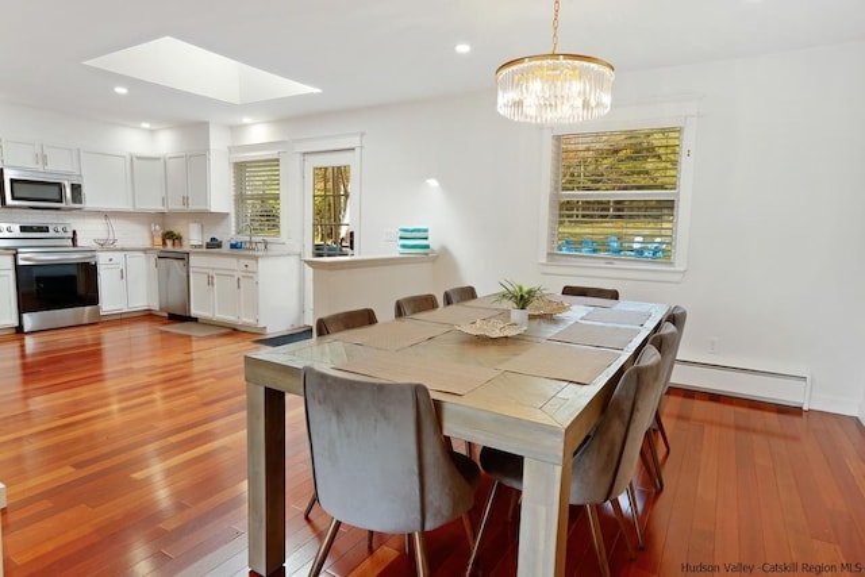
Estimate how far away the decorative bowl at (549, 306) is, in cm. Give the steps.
Edge pixels: (528, 307), (570, 305)
Real span ≈ 23.6 cm
Span in the image = √((570 − 528)² + (307 − 305)²) = 42 px
Focal length ≈ 500 px
Depth = focal length × real span / span in the image = 500 × 23.6 / 42 = 281.0 cm
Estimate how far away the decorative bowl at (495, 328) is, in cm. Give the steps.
Edge pixels: (456, 328), (526, 327)
Real span ≈ 31.5 cm
Span in the image = √((526 − 456)² + (328 − 327)²) = 70 px
Depth = focal length × real span / span in the image = 500 × 31.5 / 70 = 225.0 cm
